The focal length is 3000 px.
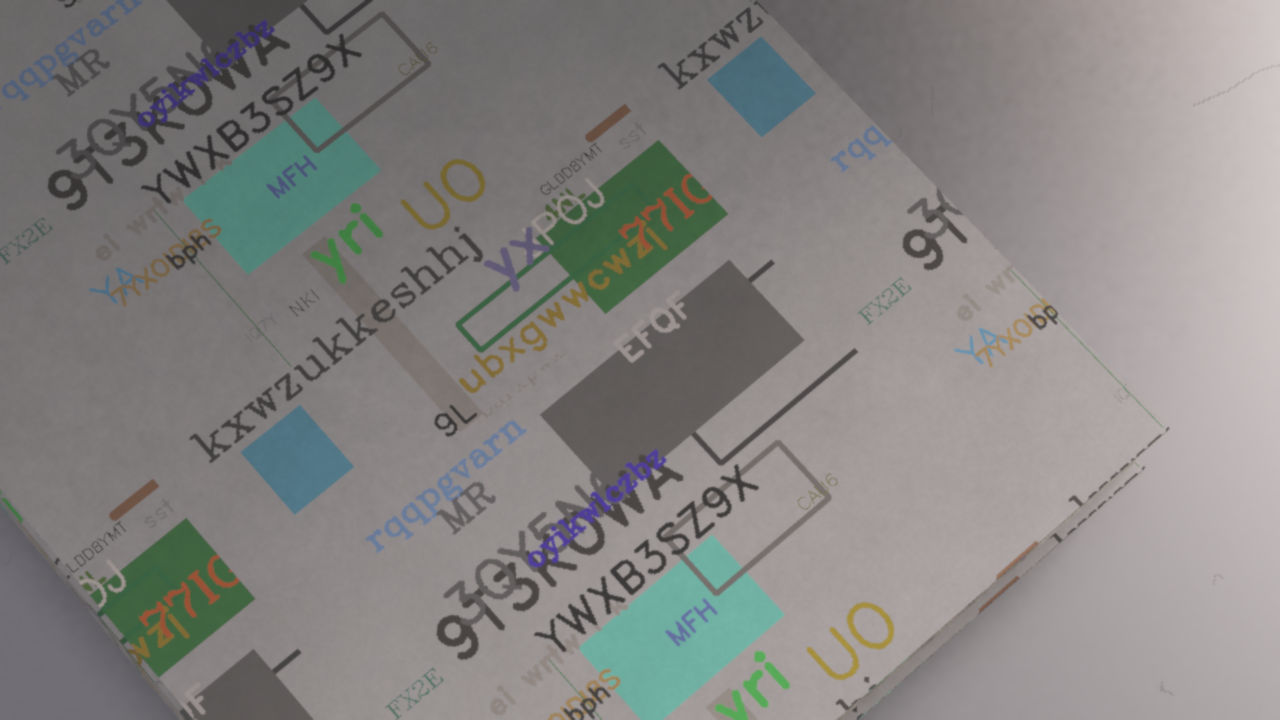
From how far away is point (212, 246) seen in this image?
0.56 m

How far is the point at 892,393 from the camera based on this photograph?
1.804 feet

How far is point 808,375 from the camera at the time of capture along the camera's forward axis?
551 mm

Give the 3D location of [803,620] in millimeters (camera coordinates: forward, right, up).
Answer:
(536, 29, -47)

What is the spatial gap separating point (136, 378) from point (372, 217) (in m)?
0.05

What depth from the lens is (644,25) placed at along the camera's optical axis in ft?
1.88

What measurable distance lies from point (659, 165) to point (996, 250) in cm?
6.5

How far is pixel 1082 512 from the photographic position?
56.9 cm

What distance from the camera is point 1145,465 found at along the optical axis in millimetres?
573

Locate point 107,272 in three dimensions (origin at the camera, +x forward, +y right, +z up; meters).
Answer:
(0.555, -0.099, 0.016)

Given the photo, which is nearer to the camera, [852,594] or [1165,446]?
[852,594]

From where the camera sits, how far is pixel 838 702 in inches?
20.91

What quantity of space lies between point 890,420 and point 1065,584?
0.163 ft

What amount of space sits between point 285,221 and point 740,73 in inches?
3.57

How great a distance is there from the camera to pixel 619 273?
55.7cm

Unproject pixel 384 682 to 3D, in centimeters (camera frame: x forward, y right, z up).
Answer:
(53.1, -4.5, -5.7)

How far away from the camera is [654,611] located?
1.758 feet

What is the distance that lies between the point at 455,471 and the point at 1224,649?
5.84 inches
